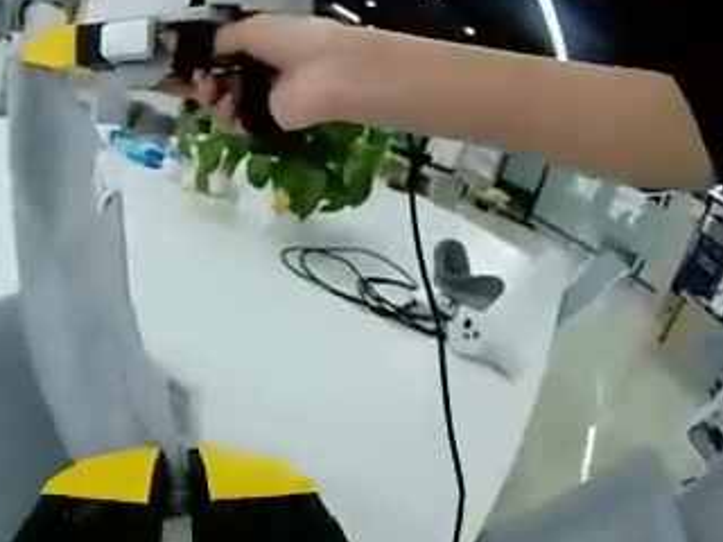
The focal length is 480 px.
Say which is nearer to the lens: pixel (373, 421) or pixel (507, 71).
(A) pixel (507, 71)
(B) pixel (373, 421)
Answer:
(A)
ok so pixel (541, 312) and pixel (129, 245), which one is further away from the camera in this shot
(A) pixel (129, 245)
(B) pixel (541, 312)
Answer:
(B)
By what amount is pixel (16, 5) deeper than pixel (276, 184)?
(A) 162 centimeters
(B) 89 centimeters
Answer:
(A)
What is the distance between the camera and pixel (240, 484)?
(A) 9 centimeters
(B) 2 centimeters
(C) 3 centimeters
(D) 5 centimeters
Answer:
(A)
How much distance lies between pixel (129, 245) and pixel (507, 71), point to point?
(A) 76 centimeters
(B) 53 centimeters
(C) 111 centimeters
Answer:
(B)
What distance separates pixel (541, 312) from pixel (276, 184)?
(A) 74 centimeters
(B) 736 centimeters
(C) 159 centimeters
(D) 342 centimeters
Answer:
(A)
